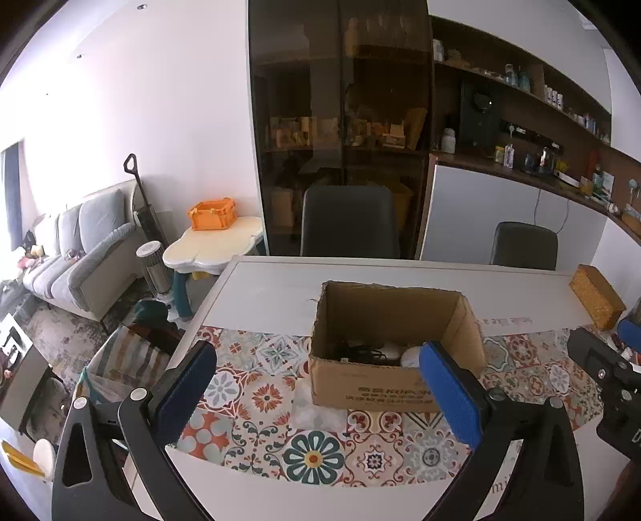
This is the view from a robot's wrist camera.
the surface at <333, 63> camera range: 79.9 centimetres.
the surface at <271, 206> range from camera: 129.2 centimetres.
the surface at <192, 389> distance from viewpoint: 8.2 centimetres.
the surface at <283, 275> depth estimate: 66.2 centimetres.
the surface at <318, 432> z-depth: 32.7 centimetres.
